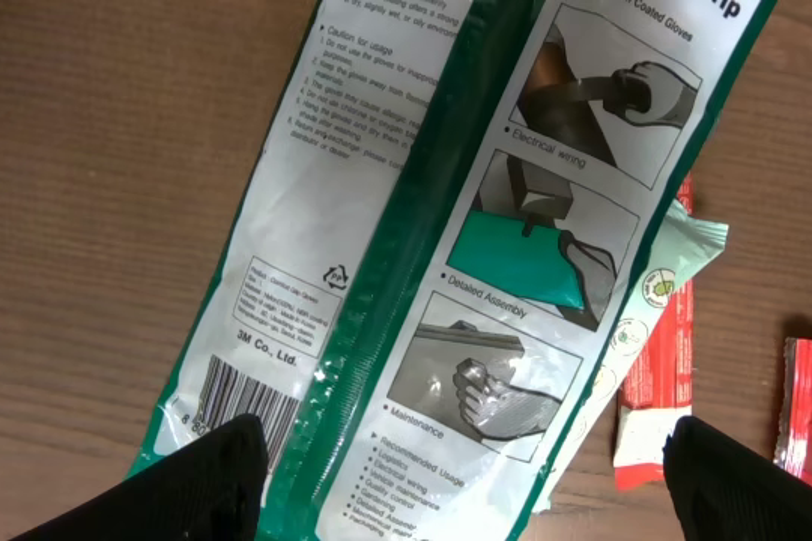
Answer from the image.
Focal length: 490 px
Operator: Suppose the image is mirrored so that its left and right trade places. Is the barcode then on the right or left side?
Robot: Right.
Operator: Would at least one of these be false in the camera view: 'the barcode is left of the gripper', 'the gripper is right of the barcode'?
Robot: No.
